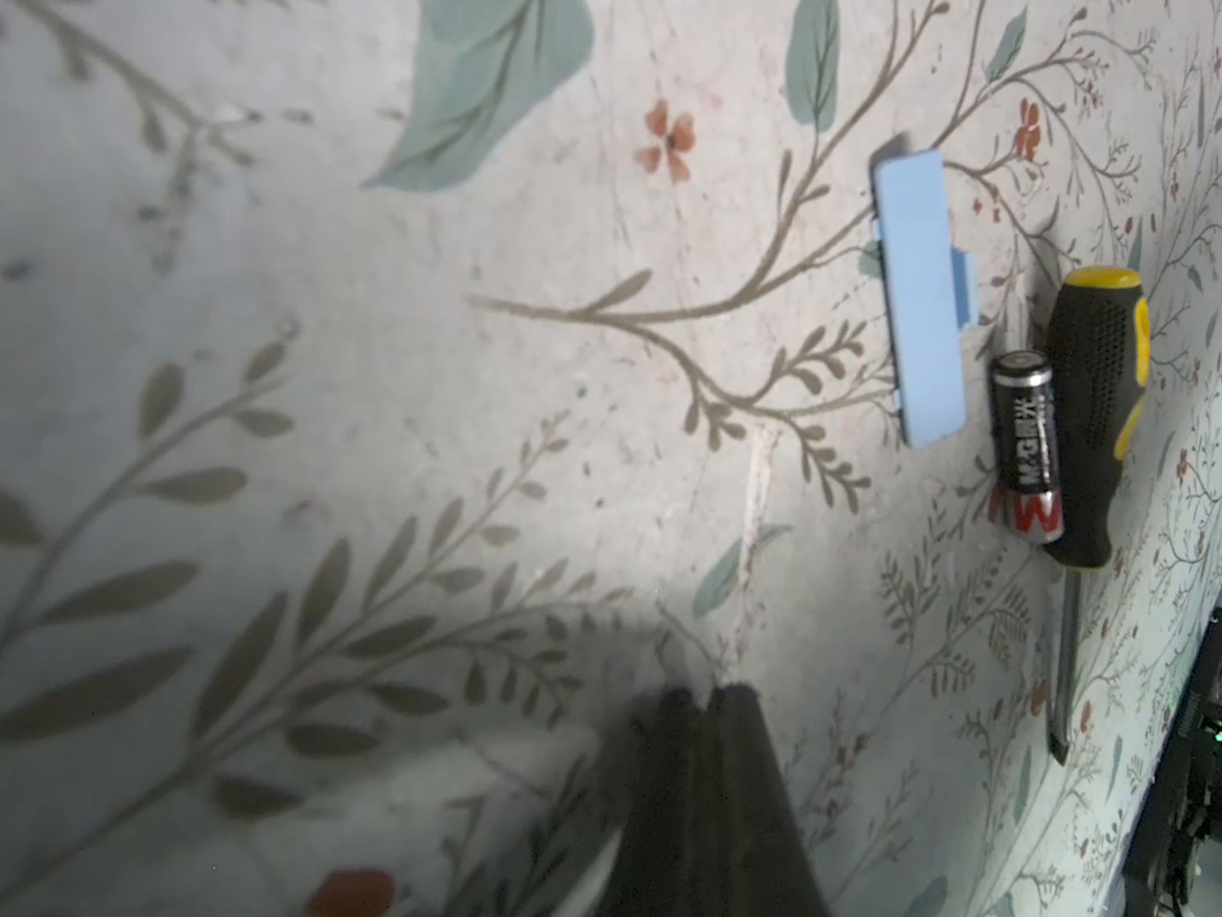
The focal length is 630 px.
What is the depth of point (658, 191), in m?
0.086
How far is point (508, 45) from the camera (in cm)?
7.1
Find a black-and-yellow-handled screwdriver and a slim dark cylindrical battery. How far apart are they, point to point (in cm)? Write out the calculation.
Black-and-yellow-handled screwdriver: pixel (1097, 425), depth ≈ 16.3 cm
Slim dark cylindrical battery: pixel (1026, 451), depth ≈ 15.7 cm
Offset in the image plane ≈ 2.2 cm
Depth offset = 16.3 − 15.7 = 0.6 cm
Total distance = √(offset in the image plane² + depth offset²) = √(2.2² + 0.6²) = 2.3 cm
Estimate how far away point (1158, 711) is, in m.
0.311
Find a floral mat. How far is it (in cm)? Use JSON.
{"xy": [291, 195], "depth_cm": 5.8}
